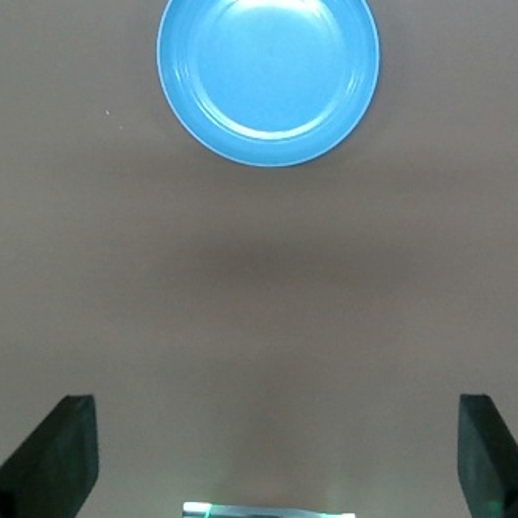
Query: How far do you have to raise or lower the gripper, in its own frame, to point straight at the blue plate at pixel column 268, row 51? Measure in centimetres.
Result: 14.1 up
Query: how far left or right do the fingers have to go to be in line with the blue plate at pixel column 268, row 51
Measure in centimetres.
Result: 3.6 left
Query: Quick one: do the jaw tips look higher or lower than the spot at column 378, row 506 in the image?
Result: higher
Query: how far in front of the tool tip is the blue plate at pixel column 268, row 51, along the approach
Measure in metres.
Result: 0.409
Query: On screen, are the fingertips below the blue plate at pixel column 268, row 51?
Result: yes
